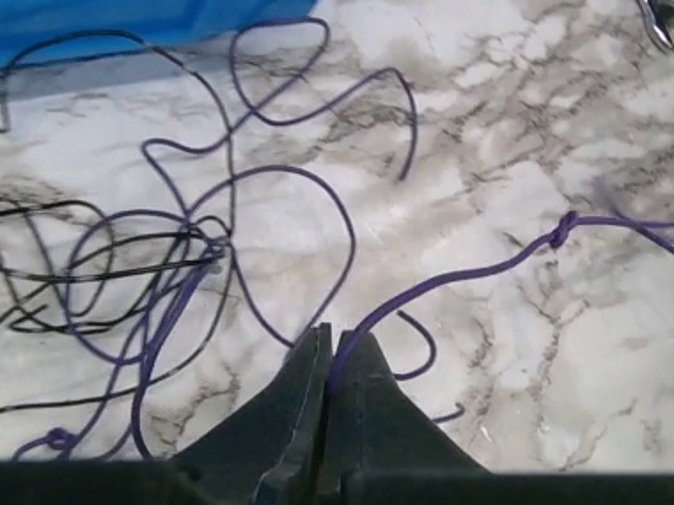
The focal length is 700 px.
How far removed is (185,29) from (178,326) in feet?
0.32

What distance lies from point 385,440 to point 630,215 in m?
0.27

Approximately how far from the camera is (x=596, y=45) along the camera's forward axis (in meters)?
0.34

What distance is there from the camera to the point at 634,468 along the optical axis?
0.946 feet

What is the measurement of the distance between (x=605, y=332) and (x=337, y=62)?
16.2 cm

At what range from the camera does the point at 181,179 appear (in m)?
0.24

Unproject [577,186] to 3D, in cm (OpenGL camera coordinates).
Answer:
(10.9, 3.0, -31.0)

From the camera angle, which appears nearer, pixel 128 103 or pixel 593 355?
pixel 128 103

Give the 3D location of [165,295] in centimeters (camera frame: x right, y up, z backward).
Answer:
(-5.6, -1.4, -23.2)

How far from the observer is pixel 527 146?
304mm

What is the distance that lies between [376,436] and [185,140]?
0.18 metres

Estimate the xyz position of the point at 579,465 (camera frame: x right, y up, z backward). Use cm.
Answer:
(9.9, -8.7, -27.8)

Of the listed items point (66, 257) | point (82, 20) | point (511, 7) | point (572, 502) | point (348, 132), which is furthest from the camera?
point (511, 7)

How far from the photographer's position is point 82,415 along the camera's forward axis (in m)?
0.21

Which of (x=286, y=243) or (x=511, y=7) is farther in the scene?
(x=511, y=7)

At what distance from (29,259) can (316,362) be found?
0.449 feet

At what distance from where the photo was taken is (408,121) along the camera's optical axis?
0.28m

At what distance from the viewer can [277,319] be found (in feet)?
0.80

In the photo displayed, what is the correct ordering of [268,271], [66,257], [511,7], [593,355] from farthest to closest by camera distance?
[511,7] > [593,355] > [268,271] > [66,257]

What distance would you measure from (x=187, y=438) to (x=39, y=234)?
0.08 meters

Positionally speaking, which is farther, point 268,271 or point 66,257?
point 268,271

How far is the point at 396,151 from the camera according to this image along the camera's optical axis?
0.911ft

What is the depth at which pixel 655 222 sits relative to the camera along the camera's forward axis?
32.4 cm
